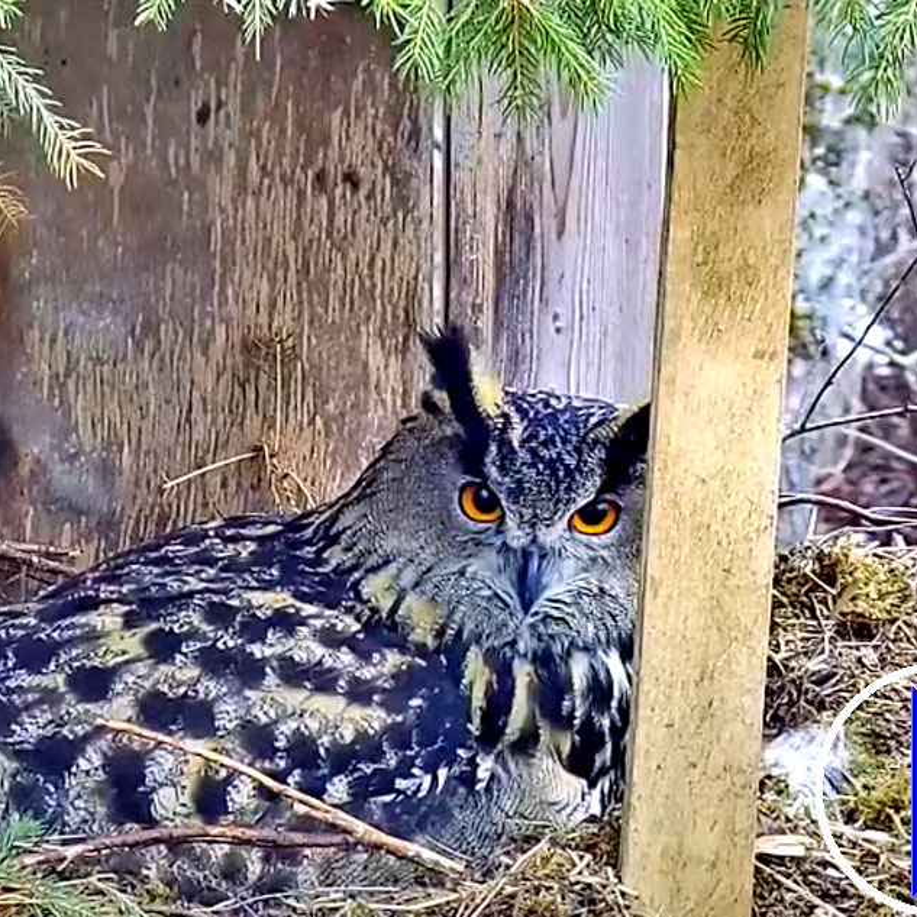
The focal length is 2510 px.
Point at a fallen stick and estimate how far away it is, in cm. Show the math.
Position in the image: (302, 803)
Opposite edges: (102, 719), (464, 872)
Apparent size = sqrt((464 - 102)**2 + (872 - 719)**2) = 393 px
Physical size ~ 26.0 cm
Depth = focal length * physical size / apparent size = 2510 * 26.0 / 393 = 166.1 cm
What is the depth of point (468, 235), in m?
1.98
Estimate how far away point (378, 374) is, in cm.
198.1
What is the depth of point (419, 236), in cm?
197.3
